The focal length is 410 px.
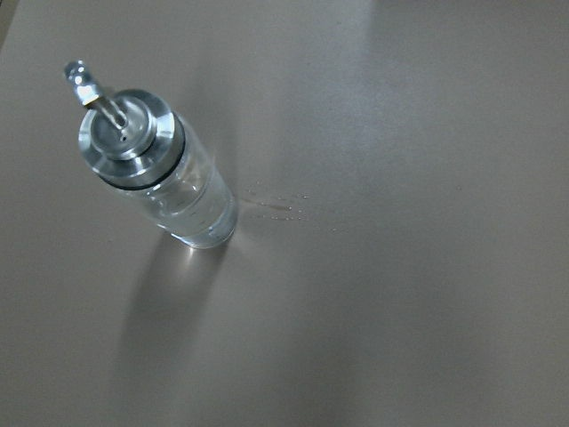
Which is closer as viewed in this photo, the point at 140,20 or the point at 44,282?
the point at 44,282

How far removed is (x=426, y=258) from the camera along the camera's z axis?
34.6 cm

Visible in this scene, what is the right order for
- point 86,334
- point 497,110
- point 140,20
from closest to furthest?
1. point 86,334
2. point 497,110
3. point 140,20

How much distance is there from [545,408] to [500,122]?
0.239m

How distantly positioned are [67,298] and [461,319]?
1.099 feet

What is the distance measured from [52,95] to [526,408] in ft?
1.661

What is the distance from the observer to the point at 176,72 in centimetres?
40.9

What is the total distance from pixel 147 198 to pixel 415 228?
0.224 m

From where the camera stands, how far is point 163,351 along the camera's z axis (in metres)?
0.342

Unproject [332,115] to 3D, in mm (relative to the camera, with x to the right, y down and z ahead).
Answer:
(44, -91, 385)

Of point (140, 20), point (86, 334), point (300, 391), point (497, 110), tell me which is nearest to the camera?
point (300, 391)

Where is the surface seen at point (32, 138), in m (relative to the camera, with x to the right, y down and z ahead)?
(-0.248, -0.072, 0.402)

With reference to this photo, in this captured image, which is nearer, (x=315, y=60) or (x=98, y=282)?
(x=98, y=282)

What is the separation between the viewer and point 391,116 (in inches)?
14.96

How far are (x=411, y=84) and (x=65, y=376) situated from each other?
0.400m

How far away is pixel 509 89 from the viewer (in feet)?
1.242

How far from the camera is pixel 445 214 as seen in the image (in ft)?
1.162

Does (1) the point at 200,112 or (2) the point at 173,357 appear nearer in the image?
(2) the point at 173,357

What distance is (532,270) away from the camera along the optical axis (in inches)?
13.28

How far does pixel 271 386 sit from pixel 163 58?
12.85 inches

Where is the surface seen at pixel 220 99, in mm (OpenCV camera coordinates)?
(-63, -109, 398)

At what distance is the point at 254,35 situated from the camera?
1.356ft

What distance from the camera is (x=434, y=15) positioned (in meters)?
0.404
